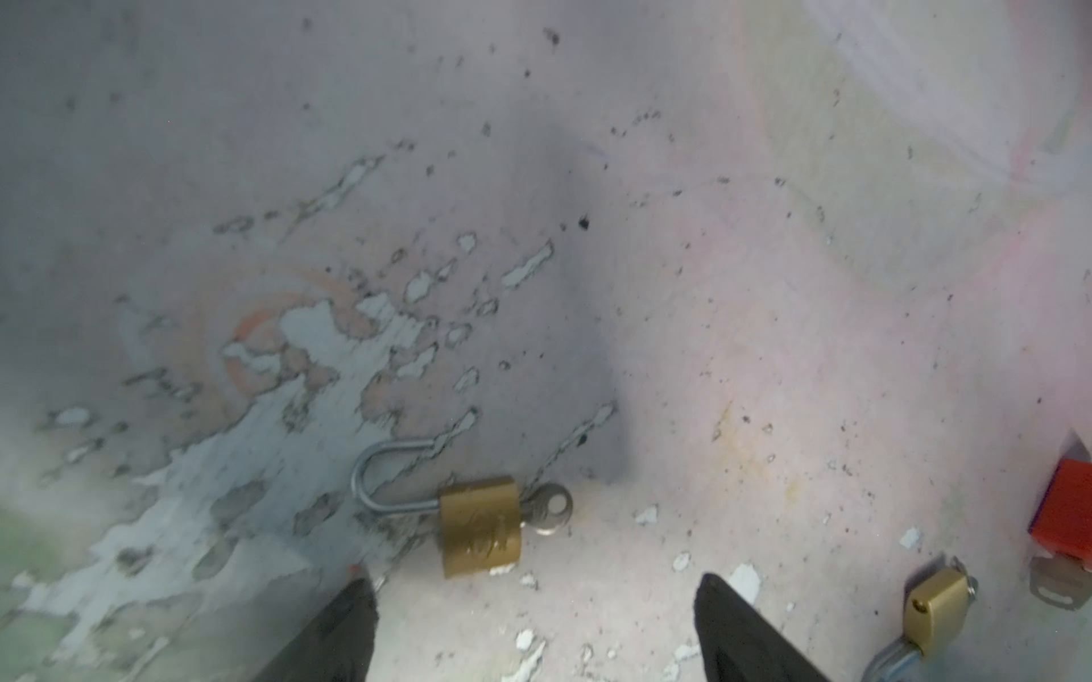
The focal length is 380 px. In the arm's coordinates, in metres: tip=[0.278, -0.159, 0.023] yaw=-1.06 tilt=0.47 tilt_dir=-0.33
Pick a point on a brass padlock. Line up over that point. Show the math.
Brass padlock: at (479, 526)
Spot straight below the gripper: (507, 556)
Offset right in the image ≈ -0.010 m
Offset up in the image ≈ 0.015 m
Image right, in the arm's axes = (cos(yaw), sin(yaw)) = (cos(-1.06), sin(-1.06)) = (0.489, -0.872)
Image up, in the arm's axes = (-sin(yaw), cos(yaw)) = (0.872, 0.489)
Move = offset right × image right + offset up × image up = -0.010 × (0.489, -0.872) + 0.015 × (0.872, 0.489) = (0.008, 0.016) m
Goal = tip + move = (0.278, -0.159) + (0.008, 0.016) = (0.286, -0.143) m
Length of the move = √(0.008² + 0.016²) = 0.018 m
Lined up already (within 0.02 m)? 0.018 < 0.02, so yes
